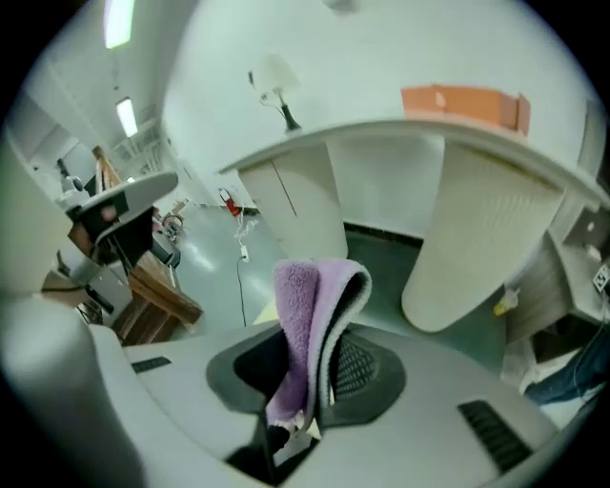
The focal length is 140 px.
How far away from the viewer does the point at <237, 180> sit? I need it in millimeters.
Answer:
1523 mm
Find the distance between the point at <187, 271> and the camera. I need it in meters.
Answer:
1.514 m
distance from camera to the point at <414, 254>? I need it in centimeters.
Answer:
79.2 cm
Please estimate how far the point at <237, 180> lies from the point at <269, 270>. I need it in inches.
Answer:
46.4 in
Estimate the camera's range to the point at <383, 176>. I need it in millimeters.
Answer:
657 mm
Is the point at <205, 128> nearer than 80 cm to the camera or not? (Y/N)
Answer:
N
